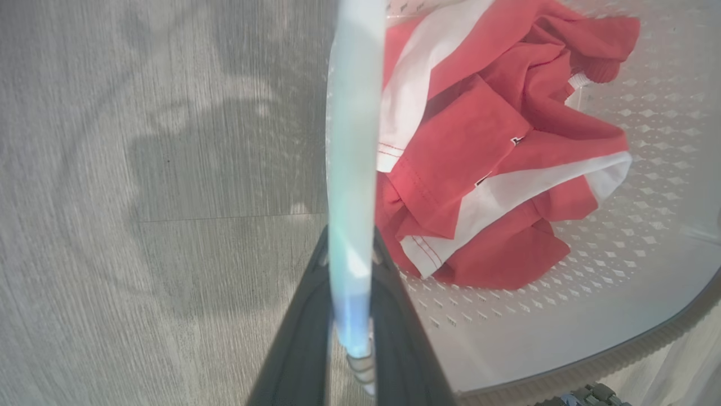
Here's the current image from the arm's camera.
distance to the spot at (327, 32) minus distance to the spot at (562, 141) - 1.2 inches
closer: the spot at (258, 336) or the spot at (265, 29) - The spot at (265, 29)
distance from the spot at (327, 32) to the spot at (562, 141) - 6.9 inches
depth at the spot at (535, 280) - 8.9 inches
